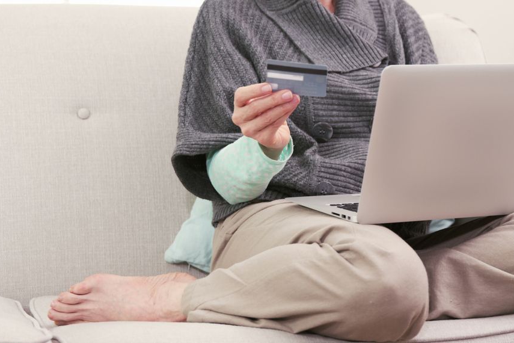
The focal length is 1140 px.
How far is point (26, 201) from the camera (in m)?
1.862
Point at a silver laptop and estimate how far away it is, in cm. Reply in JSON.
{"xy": [463, 141], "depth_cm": 153.7}
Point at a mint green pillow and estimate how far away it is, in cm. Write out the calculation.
Position in the image: (194, 237)
Edges: (187, 262), (206, 200)
Size in pixels = sqrt((206 - 187)^2 + (262 - 200)^2) = 65 px
Real size: about 10.9 cm
Distance = focal length * real size / size in pixels = 1140 * 10.9 / 65 = 191.2 cm
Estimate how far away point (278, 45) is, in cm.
186.8
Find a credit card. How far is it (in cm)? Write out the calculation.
Position in the image: (297, 77)
Edges: (266, 71), (326, 83)
Size in pixels = sqrt((326 - 266)^2 + (83 - 71)^2) = 61 px
Real size: about 8.0 cm
Distance = focal length * real size / size in pixels = 1140 * 8.0 / 61 = 149.5 cm
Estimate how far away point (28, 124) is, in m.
1.891
